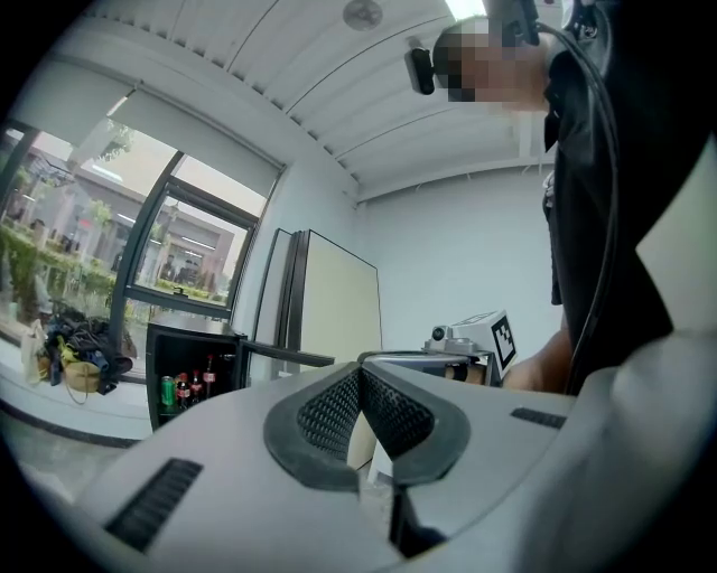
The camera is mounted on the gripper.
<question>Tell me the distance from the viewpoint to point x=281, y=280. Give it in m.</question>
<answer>1.25 m</answer>
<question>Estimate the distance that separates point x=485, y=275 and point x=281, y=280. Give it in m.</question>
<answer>1.69 m</answer>
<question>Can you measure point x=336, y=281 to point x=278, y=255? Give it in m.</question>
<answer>0.51 m</answer>
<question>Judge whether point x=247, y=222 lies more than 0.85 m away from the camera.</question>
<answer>yep</answer>
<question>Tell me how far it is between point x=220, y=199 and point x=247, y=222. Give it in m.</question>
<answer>0.32 m</answer>
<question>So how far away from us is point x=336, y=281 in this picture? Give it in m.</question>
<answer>1.29 m</answer>
